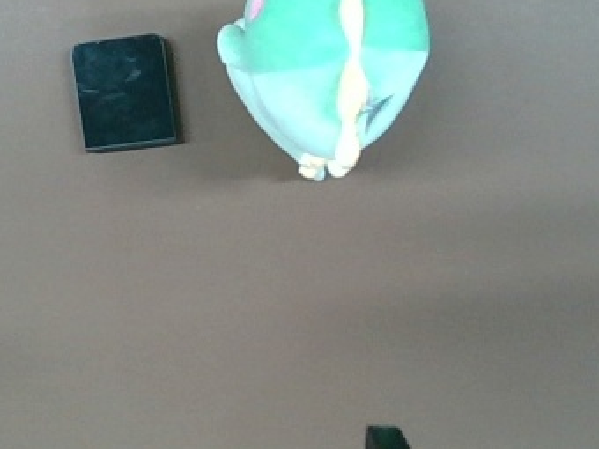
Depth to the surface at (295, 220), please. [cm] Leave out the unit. 55.7
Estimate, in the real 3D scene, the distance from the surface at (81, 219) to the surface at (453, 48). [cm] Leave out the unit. 32.4
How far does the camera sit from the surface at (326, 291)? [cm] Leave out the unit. 57.2
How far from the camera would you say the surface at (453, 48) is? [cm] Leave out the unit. 54.0
